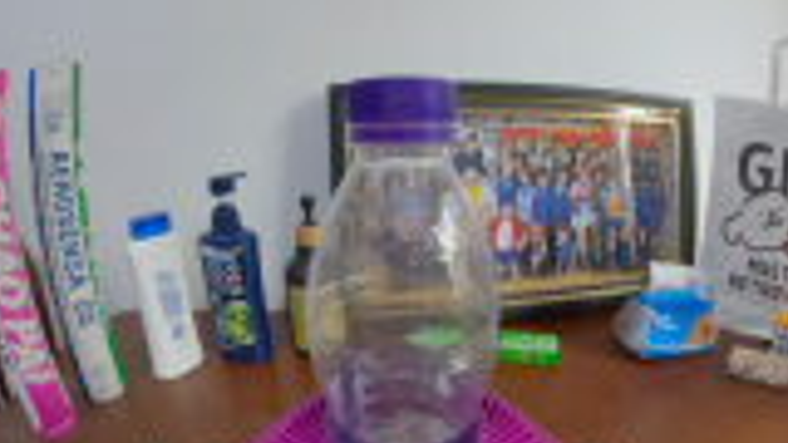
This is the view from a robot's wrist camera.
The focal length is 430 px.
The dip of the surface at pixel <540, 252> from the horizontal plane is 80 degrees.
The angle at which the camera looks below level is 13 degrees.
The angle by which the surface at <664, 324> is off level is 67 degrees.
